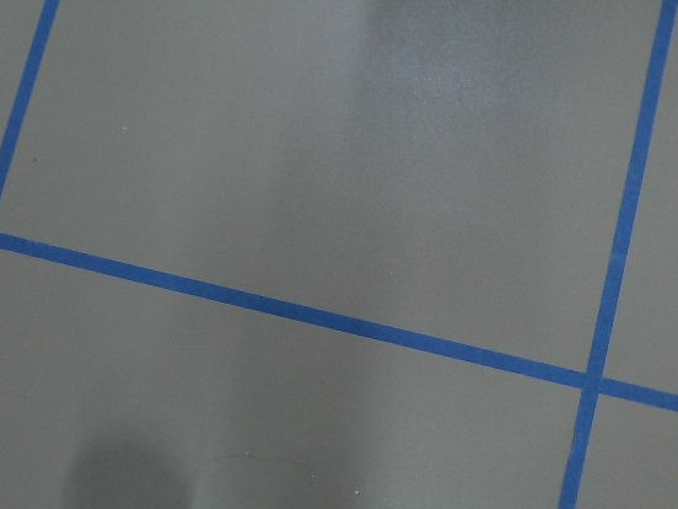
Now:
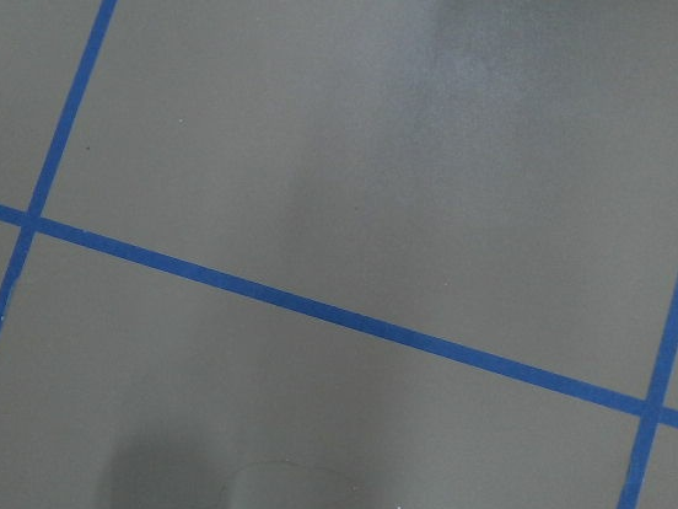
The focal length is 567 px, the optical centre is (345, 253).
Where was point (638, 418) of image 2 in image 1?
[579, 390]
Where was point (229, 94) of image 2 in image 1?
[171, 99]
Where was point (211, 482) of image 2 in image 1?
[175, 479]
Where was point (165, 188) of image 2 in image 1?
[113, 196]
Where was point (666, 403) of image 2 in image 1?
[605, 374]
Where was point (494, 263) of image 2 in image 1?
[437, 250]
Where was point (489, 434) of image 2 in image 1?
[440, 415]
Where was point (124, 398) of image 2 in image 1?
[85, 404]
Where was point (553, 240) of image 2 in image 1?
[492, 225]
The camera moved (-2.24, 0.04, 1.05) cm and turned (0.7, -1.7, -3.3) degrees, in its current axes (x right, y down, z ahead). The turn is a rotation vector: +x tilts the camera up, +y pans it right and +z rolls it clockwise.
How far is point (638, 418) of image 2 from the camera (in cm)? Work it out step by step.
In image 1: (579, 390)
Lens distortion: small
With the camera's turn undone = (579, 390) rotated by (-0.7, 1.7, 3.3) degrees = (591, 413)
Disparity in x = 591 - 638 = -47 px
Pixels from centre = 591 - 345 = 246 px
Depth = (focal length · move right - pixels from centre · move ahead) / disparity = (567 · (-2.24) - 246 · 1.05) / (-47) = (-1270.08 - 258.3) / (-47) = -1528.38 / (-47) = 32.5 cm
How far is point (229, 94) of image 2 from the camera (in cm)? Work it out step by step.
In image 1: (171, 99)
Lens distortion: small
With the camera's turn undone = (171, 99) rotated by (-0.7, 1.7, 3.3) degrees = (199, 99)
Disparity in x = 199 - 229 = -30 px
Pixels from centre = 199 - 345 = -146 px
Depth = (focal length · move right - pixels from centre · move ahead) / disparity = (567 · (-2.24) - (-146) · 1.05) / (-30) = (-1270.08 - (-153.3)) / (-30) = -1116.78 / (-30) = 37.2 cm
